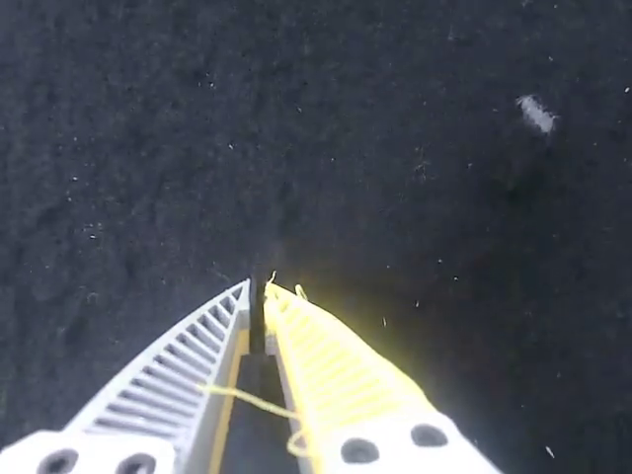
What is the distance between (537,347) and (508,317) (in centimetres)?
1.2

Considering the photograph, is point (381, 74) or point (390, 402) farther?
point (381, 74)

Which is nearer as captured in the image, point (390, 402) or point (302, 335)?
point (390, 402)

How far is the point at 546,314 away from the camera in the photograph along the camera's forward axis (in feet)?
0.444

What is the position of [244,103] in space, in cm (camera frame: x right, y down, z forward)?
(-2.1, -4.4, 15.6)

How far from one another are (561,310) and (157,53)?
0.519 feet

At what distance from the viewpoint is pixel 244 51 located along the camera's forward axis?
0.160 meters

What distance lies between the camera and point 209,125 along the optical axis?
0.154 metres

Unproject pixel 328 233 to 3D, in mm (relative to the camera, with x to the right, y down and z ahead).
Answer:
(8, 1, 144)

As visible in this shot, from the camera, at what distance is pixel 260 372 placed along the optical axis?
0.426 ft

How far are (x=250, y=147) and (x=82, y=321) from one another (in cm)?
7.6

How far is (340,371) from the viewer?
90mm

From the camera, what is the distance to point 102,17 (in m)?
0.165

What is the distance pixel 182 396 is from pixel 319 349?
0.030 m

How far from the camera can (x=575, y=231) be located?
141mm

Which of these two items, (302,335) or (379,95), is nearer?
(302,335)

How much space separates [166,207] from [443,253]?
90mm

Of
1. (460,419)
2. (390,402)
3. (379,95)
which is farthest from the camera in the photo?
(379,95)

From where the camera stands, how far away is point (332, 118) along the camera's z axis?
15.3 centimetres

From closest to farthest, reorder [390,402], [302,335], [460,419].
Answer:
[390,402]
[302,335]
[460,419]

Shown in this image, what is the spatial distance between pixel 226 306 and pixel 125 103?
8.6 cm

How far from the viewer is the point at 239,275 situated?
0.464ft

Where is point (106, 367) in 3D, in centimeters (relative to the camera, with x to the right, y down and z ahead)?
(-6.0, 4.1, 13.6)
